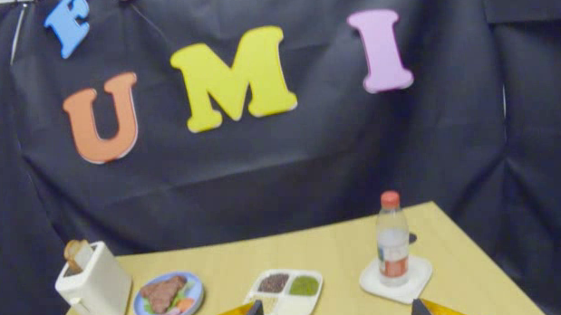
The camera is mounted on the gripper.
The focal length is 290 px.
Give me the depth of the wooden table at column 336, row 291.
53.5 cm
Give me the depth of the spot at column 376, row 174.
92.4 cm
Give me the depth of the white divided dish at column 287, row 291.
55.4 cm
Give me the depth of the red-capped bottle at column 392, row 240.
46.2 cm
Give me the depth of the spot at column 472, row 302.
37.5 cm
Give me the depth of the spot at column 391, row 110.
87.8 cm
